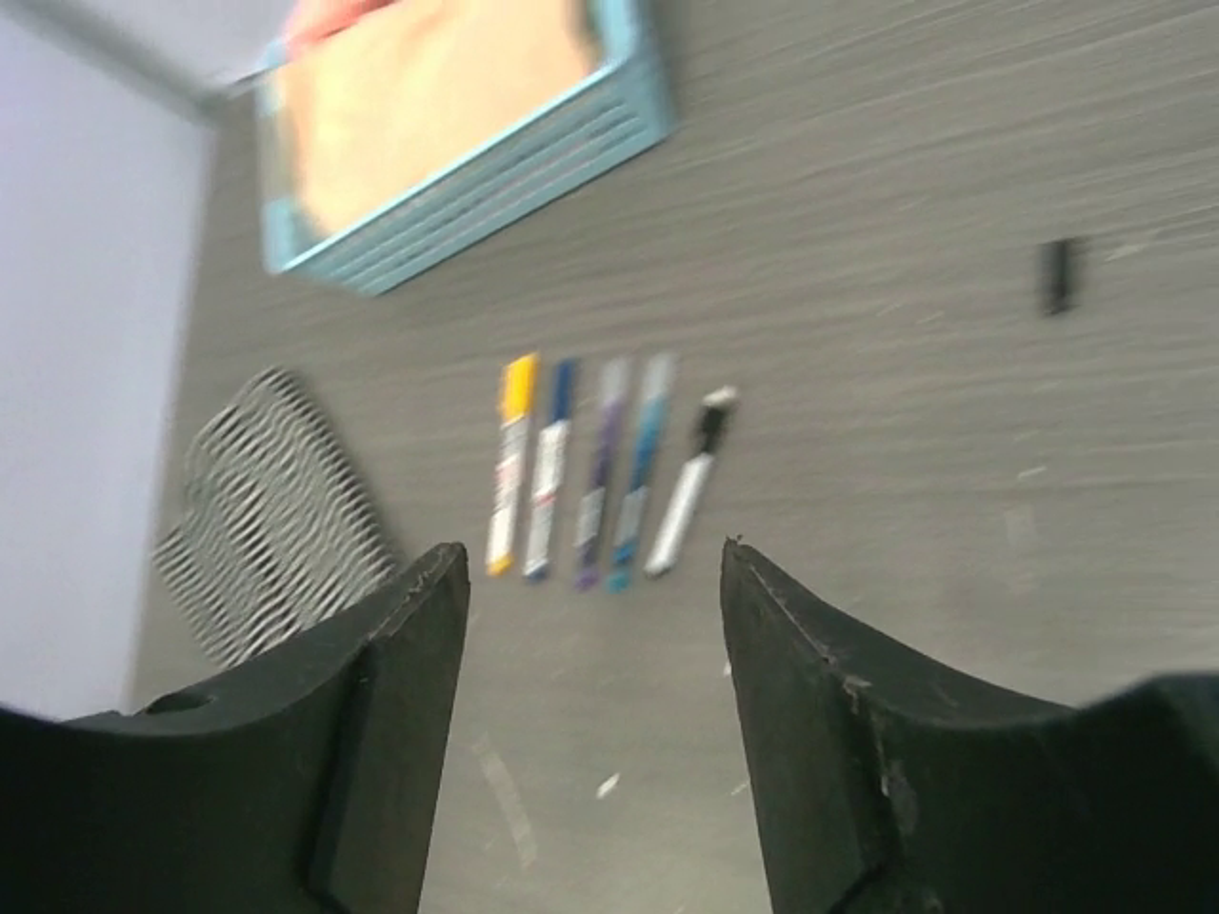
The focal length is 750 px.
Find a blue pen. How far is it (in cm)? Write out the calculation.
Pixel: (658, 379)
Edge pixels: (614, 591), (663, 354)
Size in pixels = √((663 − 614)² + (591 − 354)²) = 242 px
Physical size ≈ 14.4 cm
Depth = focal length × physical size ÷ size in pixels = 750 × 14.4 ÷ 242 = 44.6 cm
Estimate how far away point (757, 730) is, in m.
0.117
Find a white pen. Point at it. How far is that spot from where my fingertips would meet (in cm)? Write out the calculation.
Where the fingertips would meet: pixel (588, 555), depth ≈ 14.9 cm
White pen: pixel (717, 404), depth ≈ 42.0 cm
Ahead = object depth − fingertip depth = 42.0 − 14.9 = 27.1 cm
Right of the fingertips ≈ 6.8 cm
Down from the fingertips ≈ -5.2 cm
Total distance = √(ahead² + right² + down²) = √(27.1² + 6.8² + (-5.2)²) = 28.4 cm
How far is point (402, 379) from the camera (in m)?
0.564
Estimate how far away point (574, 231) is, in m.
0.504
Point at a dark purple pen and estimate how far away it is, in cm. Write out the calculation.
Pixel: (616, 372)
Edge pixels: (581, 589), (619, 358)
Size in pixels = √((619 − 581)² + (589 − 358)²) = 234 px
Physical size ≈ 14.4 cm
Depth = focal length × physical size ÷ size in pixels = 750 × 14.4 ÷ 234 = 46.2 cm
